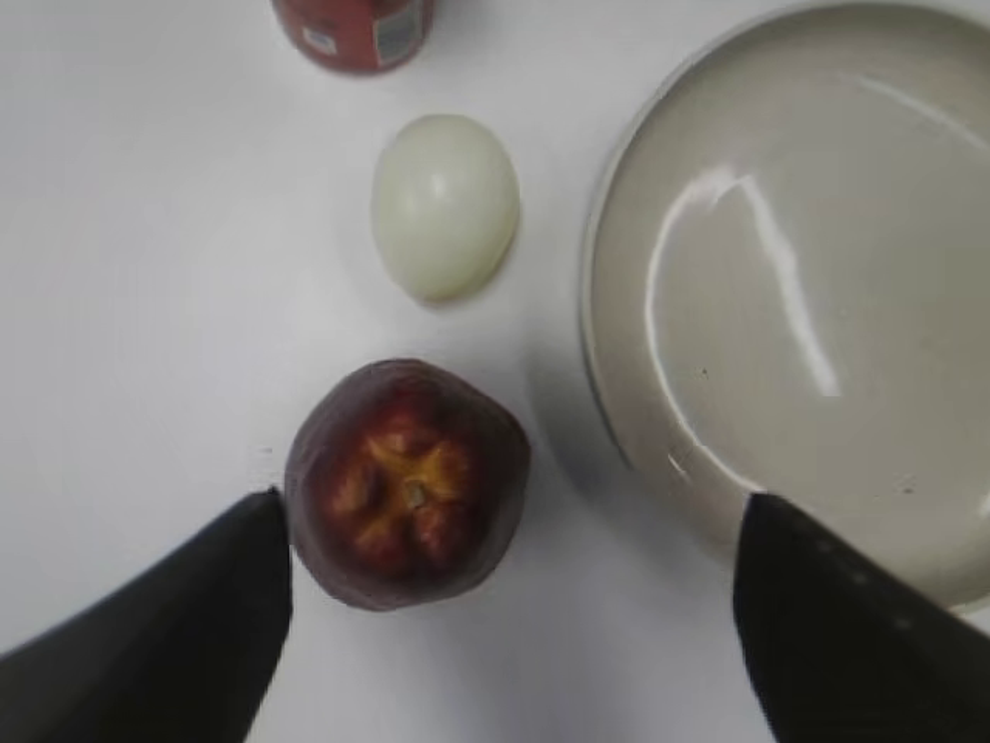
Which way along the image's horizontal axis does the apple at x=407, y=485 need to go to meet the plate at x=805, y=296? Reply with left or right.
right
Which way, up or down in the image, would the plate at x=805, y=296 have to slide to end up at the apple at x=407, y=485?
down
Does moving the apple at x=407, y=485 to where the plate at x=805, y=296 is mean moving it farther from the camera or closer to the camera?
farther
